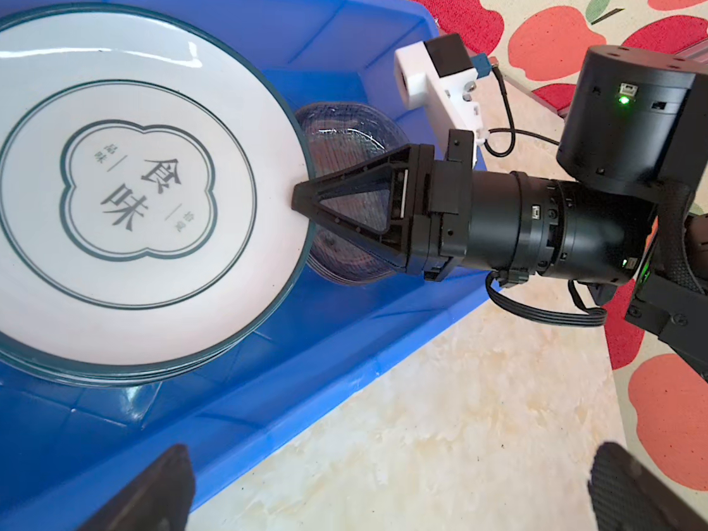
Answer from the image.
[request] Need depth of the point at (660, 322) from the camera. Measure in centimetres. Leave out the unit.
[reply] 20.0
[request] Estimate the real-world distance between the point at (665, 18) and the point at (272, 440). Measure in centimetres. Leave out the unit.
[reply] 76.9
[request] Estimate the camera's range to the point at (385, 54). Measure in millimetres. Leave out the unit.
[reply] 393
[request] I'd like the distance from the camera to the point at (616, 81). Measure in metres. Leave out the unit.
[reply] 0.181
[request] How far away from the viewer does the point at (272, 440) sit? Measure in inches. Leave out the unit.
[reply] 8.2
